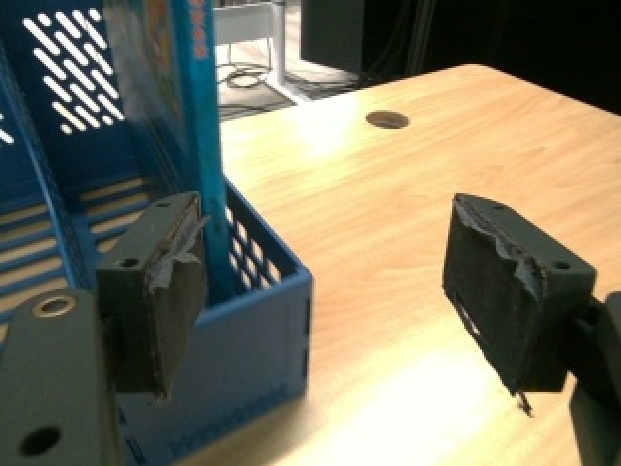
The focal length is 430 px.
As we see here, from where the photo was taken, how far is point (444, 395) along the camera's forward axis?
0.23 metres

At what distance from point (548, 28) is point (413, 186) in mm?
1237

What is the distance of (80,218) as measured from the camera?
332 millimetres

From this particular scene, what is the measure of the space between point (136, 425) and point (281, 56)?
2.04 m

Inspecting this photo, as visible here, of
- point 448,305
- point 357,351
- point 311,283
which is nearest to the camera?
point 311,283

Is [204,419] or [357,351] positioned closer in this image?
[204,419]

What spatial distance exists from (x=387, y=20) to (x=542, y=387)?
1.81 metres

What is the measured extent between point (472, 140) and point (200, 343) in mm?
395

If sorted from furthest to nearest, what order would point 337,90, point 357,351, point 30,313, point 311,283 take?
point 337,90 > point 357,351 > point 311,283 > point 30,313

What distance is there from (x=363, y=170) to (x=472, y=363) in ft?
0.70

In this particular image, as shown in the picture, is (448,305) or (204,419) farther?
(448,305)

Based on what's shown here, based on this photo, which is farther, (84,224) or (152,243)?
(84,224)

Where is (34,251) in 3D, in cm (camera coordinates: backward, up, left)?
(-30.2, -1.3, 19.7)

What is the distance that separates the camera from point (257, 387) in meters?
0.20

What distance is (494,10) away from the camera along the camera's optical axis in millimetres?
1383

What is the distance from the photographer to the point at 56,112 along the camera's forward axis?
323mm

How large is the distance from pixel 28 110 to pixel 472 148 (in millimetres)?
399

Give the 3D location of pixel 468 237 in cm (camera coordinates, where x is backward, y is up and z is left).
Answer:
(-9.8, -0.1, -3.6)

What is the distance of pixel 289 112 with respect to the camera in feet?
1.65

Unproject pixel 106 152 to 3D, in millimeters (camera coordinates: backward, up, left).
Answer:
(-358, 68, 172)

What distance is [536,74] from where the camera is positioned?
4.528 feet

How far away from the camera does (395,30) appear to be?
166.7 centimetres

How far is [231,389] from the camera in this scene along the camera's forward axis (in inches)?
7.52
